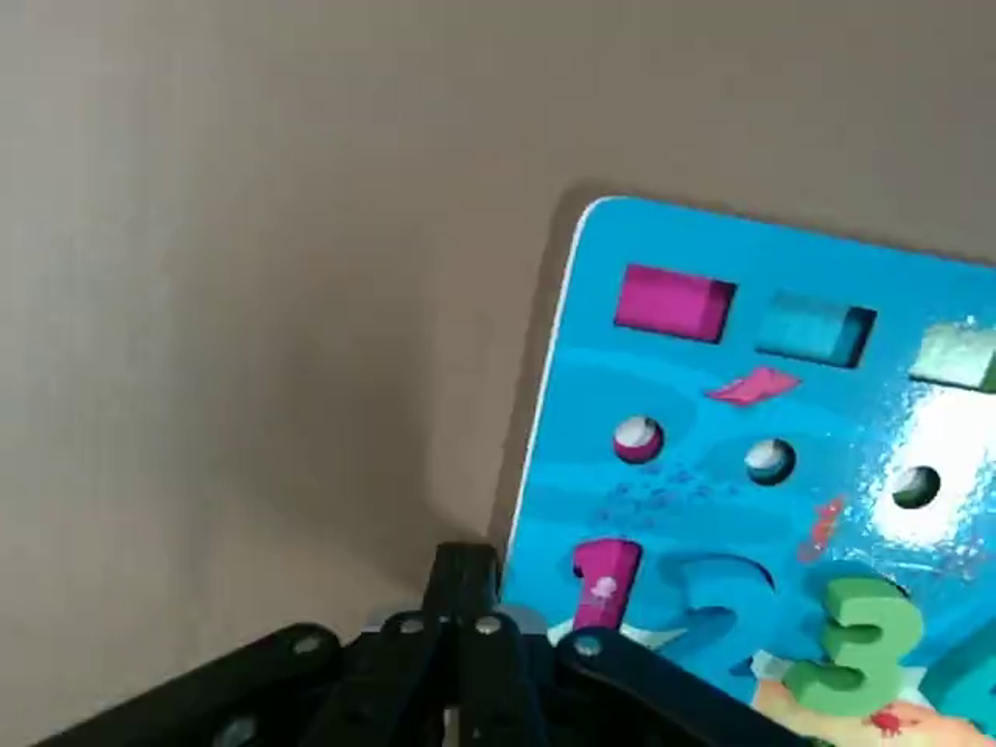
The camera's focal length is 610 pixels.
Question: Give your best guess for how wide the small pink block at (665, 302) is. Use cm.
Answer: 1.3 cm

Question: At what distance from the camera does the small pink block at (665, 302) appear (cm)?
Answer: 13.7 cm

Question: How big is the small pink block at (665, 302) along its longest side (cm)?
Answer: 2.4 cm

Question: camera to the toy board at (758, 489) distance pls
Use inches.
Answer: 5.8 in

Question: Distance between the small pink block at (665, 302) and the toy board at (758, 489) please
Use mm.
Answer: 53 mm

